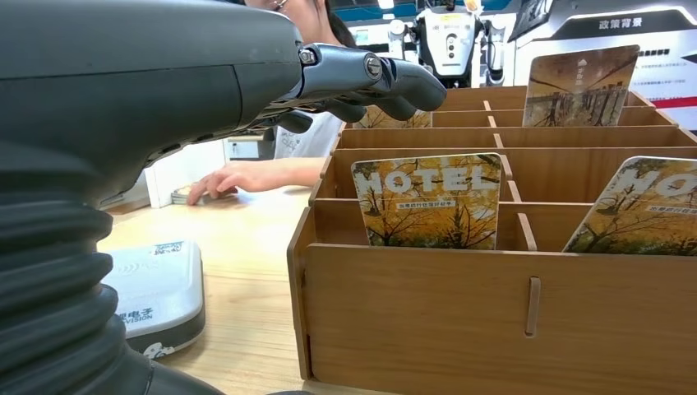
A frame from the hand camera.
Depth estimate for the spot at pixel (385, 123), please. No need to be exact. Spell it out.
twenty-four centimetres
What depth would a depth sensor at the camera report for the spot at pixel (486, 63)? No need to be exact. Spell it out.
two hundred eight centimetres
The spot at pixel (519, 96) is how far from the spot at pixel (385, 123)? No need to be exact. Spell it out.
ten centimetres
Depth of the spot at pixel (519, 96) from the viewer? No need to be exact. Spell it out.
twenty-five centimetres
